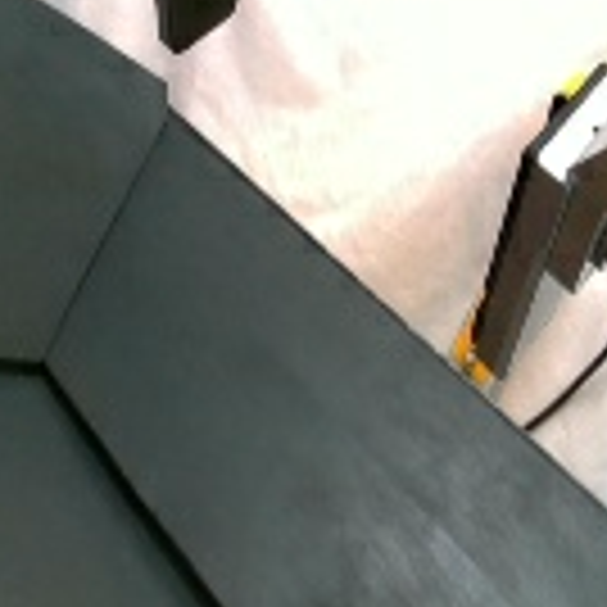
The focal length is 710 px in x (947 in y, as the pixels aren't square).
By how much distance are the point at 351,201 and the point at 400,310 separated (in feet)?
0.303

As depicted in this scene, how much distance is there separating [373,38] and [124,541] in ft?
1.413

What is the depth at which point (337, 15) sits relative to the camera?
27.48 inches

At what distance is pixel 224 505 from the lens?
42.8cm

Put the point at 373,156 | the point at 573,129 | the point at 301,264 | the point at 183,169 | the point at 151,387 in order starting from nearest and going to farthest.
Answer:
the point at 573,129 → the point at 151,387 → the point at 301,264 → the point at 183,169 → the point at 373,156

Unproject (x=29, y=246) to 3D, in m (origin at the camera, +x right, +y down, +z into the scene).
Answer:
(-0.188, -0.029, 0.482)

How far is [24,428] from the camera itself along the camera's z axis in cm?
42.8

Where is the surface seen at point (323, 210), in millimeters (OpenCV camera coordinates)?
(19, -65, 665)

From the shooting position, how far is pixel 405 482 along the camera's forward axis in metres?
0.440

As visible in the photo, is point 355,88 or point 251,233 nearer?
point 251,233

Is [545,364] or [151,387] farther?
[545,364]

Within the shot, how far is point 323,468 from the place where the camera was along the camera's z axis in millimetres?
442

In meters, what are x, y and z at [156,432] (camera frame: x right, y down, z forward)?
(-0.094, 0.062, 0.452)

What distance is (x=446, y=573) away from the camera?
1.340ft

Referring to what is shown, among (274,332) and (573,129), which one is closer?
(573,129)

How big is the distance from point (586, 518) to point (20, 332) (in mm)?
370

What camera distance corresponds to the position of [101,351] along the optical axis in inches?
19.19

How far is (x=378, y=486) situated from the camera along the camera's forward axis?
1.433 feet

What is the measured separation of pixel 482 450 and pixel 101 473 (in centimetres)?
24.1

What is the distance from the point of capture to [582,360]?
1.794 ft

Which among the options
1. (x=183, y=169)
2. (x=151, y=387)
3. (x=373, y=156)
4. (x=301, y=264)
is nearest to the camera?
(x=151, y=387)

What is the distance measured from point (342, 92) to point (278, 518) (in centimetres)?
36.3

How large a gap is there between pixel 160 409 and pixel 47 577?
0.129 metres
